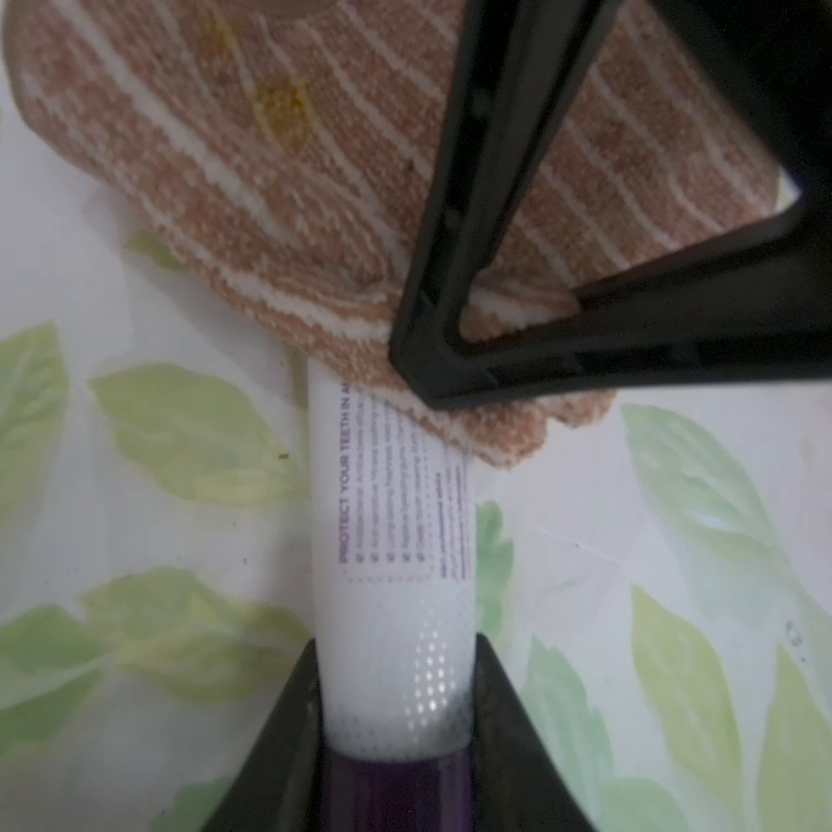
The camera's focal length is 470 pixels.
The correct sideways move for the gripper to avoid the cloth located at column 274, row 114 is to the right.
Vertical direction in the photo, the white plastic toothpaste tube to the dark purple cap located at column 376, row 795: down.
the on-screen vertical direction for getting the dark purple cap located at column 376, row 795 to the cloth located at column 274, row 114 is up
